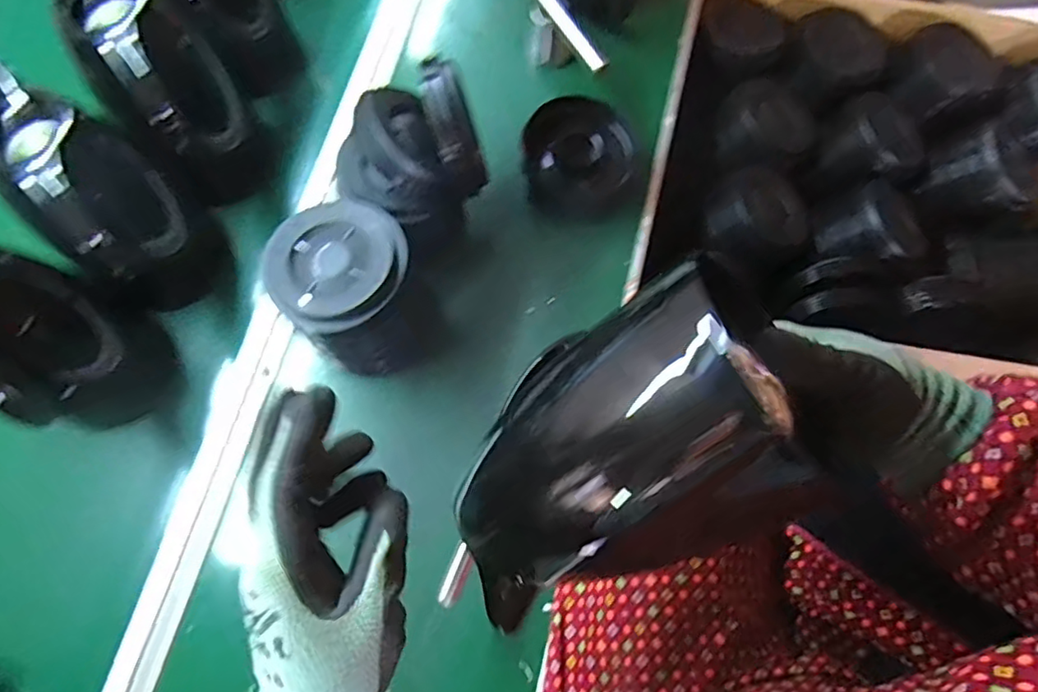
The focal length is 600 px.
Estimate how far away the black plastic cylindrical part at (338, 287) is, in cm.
56.2
